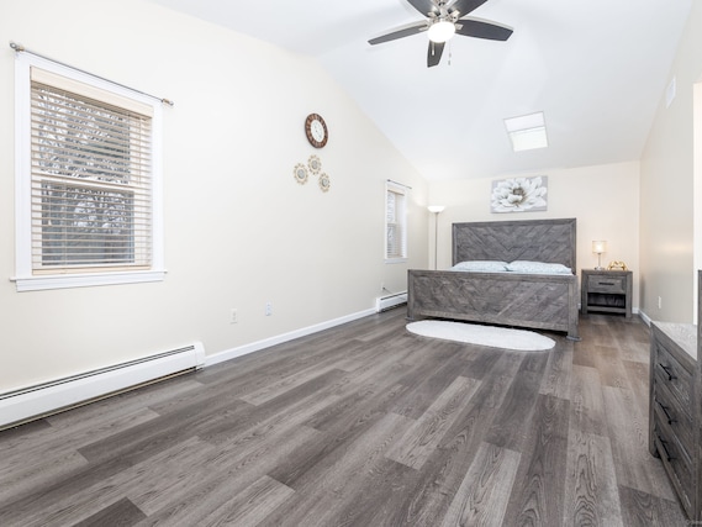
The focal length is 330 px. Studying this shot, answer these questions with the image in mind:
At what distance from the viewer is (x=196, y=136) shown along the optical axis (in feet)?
9.00

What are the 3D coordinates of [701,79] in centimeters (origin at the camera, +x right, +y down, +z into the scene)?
(255, -134, 240)

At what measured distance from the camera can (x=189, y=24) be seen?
267cm

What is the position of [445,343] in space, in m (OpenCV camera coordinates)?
(0.97, 0.82, 3.39)

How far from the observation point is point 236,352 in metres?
3.05

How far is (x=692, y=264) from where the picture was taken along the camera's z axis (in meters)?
2.50

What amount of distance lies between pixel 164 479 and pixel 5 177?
6.09ft

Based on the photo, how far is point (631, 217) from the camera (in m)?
4.95

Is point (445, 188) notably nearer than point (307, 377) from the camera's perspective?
No

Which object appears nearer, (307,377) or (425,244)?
(307,377)

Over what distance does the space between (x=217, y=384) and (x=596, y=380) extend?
2.77m

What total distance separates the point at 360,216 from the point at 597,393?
3.25 metres

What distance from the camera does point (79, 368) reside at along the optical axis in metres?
2.17

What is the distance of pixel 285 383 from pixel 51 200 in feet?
6.23

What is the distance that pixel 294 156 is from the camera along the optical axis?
3591 mm

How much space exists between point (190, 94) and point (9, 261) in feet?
5.52

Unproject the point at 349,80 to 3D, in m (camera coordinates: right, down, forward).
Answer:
(-0.01, -2.27, 4.14)

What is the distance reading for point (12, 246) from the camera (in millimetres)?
1913

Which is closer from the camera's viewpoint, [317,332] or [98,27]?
[98,27]

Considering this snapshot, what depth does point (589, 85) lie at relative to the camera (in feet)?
12.2

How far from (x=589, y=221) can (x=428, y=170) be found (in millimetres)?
2708

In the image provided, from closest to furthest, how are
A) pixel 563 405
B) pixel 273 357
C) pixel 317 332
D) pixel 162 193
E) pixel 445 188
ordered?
pixel 563 405 < pixel 162 193 < pixel 273 357 < pixel 317 332 < pixel 445 188

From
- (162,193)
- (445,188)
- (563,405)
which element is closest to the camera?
(563,405)
